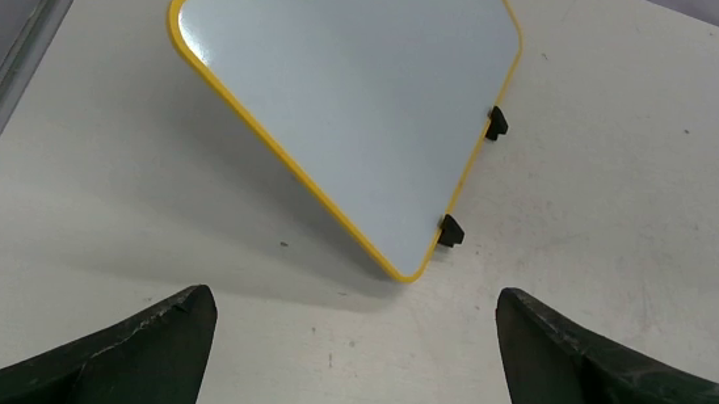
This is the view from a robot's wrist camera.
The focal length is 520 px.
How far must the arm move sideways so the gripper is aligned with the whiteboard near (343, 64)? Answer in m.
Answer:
left 0.019
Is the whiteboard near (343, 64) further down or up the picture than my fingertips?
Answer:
up
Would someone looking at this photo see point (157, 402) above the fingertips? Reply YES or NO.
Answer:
NO
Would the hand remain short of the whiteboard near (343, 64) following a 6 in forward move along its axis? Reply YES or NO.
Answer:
YES
